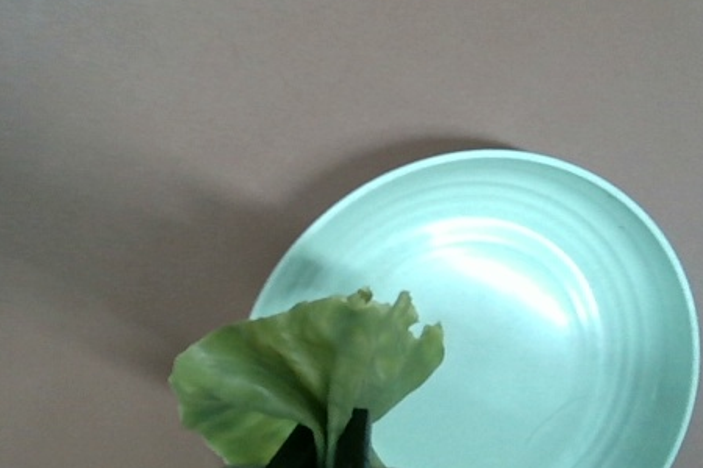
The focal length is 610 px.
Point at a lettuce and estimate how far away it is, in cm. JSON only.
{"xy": [321, 359], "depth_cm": 14.6}
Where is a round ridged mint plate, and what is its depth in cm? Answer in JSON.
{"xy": [556, 404], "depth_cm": 27.9}
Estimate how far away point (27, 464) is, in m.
0.252
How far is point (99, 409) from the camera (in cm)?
25.3
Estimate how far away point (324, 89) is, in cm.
24.5
